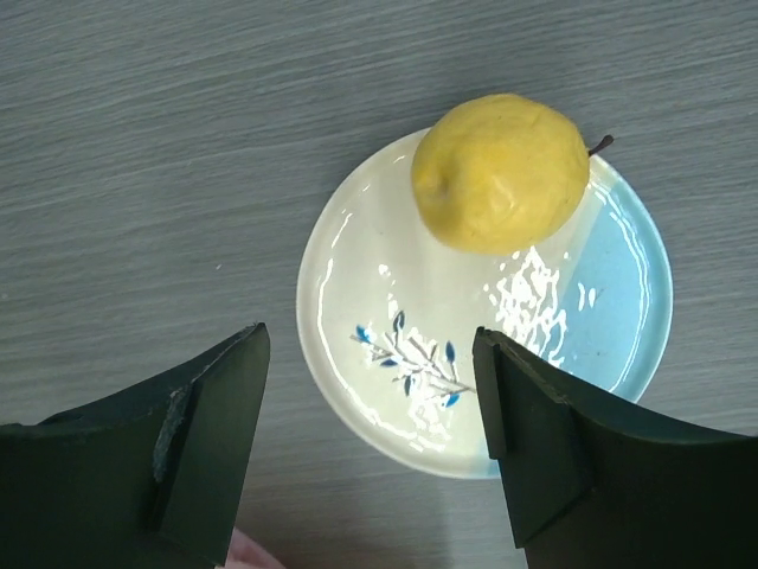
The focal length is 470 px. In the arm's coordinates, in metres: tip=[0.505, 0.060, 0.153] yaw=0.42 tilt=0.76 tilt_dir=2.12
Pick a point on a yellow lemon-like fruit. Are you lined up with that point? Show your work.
Yellow lemon-like fruit: at (501, 168)
Where the gripper would land if lowered vertically: (401, 289)
Offset right in the image ≈ 0.045 m
Offset up in the image ≈ 0.059 m
Image right, in the arm's axes = (cos(yaw), sin(yaw)) = (cos(0.42), sin(0.42)) = (0.913, 0.408)
Image up, in the arm's axes = (-sin(yaw), cos(yaw)) = (-0.408, 0.913)
Move = offset right × image right + offset up × image up = 0.045 × (0.913, 0.408) + 0.059 × (-0.408, 0.913) = (0.017, 0.072) m
Target = tip + move = (0.505, 0.060) + (0.017, 0.072) = (0.522, 0.132) m
Distance to move = √(0.017² + 0.072²) = 0.074 m
Lined up (within 0.02 m)? 0.074 ≥ 0.02, so no
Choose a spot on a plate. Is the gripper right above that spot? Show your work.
Plate: at (393, 302)
Where the gripper would land if lowered vertically: (401, 289)
Offset right in the image ≈ -0.005 m
Offset up in the image ≈ -0.008 m
Image right, in the arm's axes = (cos(yaw), sin(yaw)) = (cos(0.42), sin(0.42)) = (0.913, 0.408)
Image up, in the arm's axes = (-sin(yaw), cos(yaw)) = (-0.408, 0.913)
Move = offset right × image right + offset up × image up = -0.005 × (0.913, 0.408) + (-0.008) × (-0.408, 0.913) = (-0.001, -0.009) m
Target = tip + move = (0.505, 0.060) + (-0.001, -0.009) = (0.504, 0.051) m
Distance to move = √((-0.001)² + (-0.009)²) = 0.009 m
Lined up (within 0.02 m)? 0.009 < 0.02, so yes
